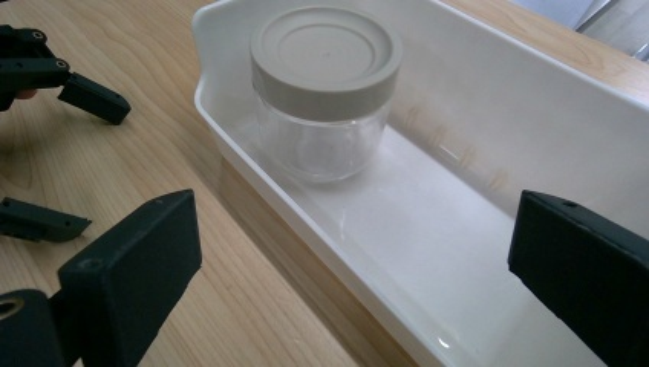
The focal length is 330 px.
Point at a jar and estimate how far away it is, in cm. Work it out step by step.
Pixel: (325, 52)
Edge pixels: (256, 94), (391, 94)
Apparent span = 391 - 256 = 135 px
Physical span ≈ 6.9 cm
Depth = focal length × physical span / apparent span = 330 × 6.9 / 135 = 16.9 cm
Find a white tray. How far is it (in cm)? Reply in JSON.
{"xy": [507, 126], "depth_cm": 20.3}
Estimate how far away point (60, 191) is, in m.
0.218
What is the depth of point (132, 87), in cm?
27.8
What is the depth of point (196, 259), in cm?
8.9
